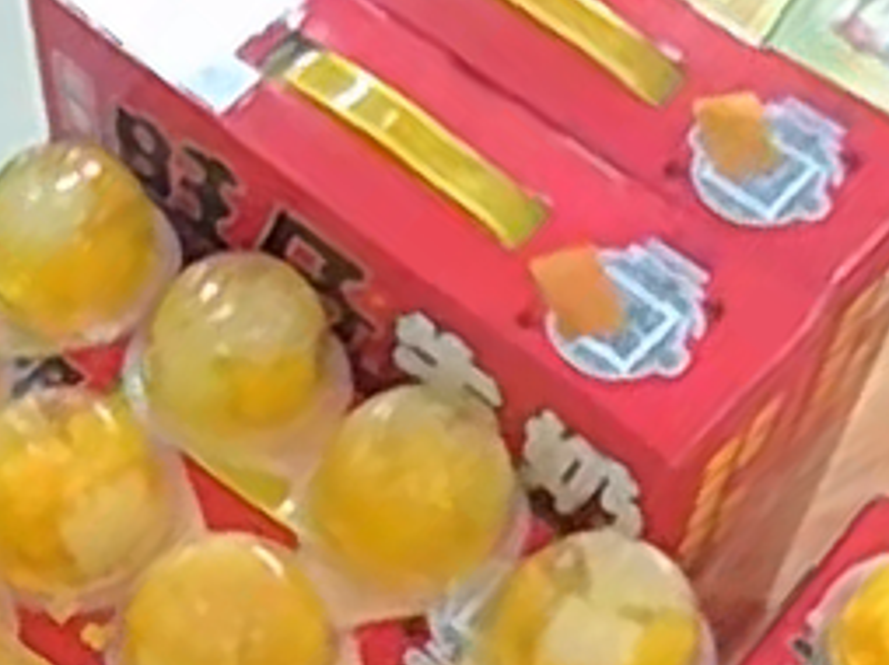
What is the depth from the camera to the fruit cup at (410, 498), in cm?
57.0
